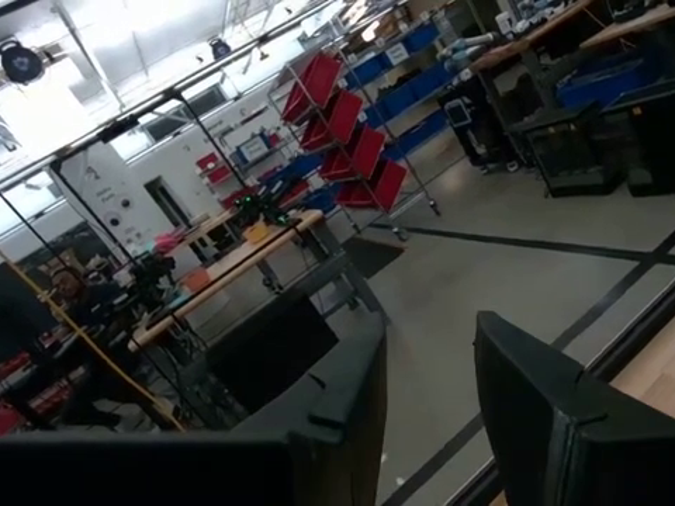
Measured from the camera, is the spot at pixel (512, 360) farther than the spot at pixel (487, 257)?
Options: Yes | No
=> No
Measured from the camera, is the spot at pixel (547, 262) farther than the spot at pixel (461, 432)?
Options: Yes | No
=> Yes
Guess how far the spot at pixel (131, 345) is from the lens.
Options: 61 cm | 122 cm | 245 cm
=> 245 cm
